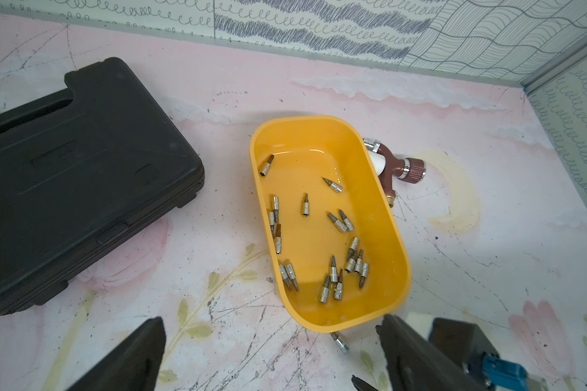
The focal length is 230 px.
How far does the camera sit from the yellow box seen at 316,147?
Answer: 370 mm
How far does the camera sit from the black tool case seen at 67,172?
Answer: 232 mm
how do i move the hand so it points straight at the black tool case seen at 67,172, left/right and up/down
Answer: Left 206 mm, then up 7 mm
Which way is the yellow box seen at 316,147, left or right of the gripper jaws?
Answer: Right
